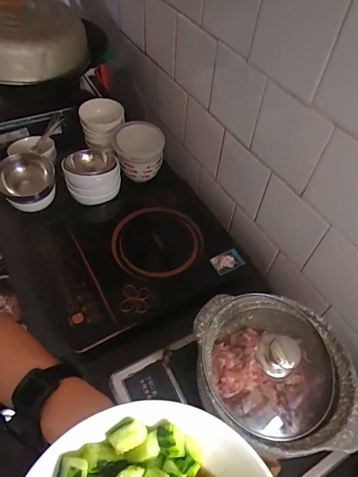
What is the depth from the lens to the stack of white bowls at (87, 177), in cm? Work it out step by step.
Opposite edges: (63, 176), (121, 176)
Physical span parallel to the image plane ≈ 13.8 cm
Apparent span = 121 - 63 = 58 px
Focal length ≈ 340 px
Distance = focal length × physical span / apparent span = 340 × 13.8 / 58 = 80.9 cm
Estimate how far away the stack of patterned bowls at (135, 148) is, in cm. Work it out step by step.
Opposite edges: (138, 121), (138, 182)
Physical span parallel to the image plane ≈ 15.9 cm
Apparent span = 182 - 121 = 61 px
Distance = focal length × physical span / apparent span = 340 × 15.9 / 61 = 88.6 cm
